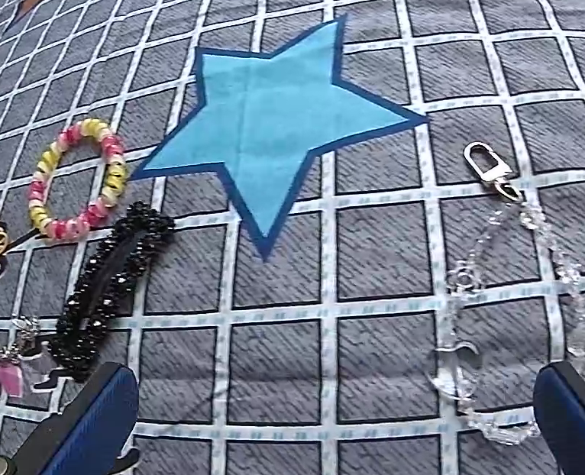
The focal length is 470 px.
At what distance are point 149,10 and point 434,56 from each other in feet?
0.66

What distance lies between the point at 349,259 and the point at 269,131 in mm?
74

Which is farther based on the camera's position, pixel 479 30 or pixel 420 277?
pixel 479 30

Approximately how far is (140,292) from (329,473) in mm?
103

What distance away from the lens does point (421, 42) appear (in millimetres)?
209

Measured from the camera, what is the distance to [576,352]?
132 mm

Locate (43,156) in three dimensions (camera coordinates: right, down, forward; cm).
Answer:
(-14.2, -4.5, 23.8)

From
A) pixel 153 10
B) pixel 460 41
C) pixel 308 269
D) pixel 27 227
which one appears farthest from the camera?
pixel 153 10

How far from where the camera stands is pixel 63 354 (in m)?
0.18

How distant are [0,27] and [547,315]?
0.50 metres

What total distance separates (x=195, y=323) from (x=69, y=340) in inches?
2.42

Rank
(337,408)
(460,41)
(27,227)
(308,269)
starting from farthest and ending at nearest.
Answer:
(27,227)
(460,41)
(308,269)
(337,408)

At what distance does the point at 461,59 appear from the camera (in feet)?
0.66

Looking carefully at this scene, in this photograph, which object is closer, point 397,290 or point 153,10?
point 397,290

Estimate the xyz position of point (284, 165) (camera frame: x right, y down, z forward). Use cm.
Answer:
(-0.4, -3.0, 19.7)

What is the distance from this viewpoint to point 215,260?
7.31 inches

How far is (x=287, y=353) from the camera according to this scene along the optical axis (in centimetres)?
16.0

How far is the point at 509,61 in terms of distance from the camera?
0.19 metres

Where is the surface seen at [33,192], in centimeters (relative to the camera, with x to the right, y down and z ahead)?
(-14.1, -2.4, 22.7)

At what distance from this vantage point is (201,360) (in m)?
0.17

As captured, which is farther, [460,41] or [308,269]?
[460,41]

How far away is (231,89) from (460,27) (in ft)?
0.39

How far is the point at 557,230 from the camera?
154 mm
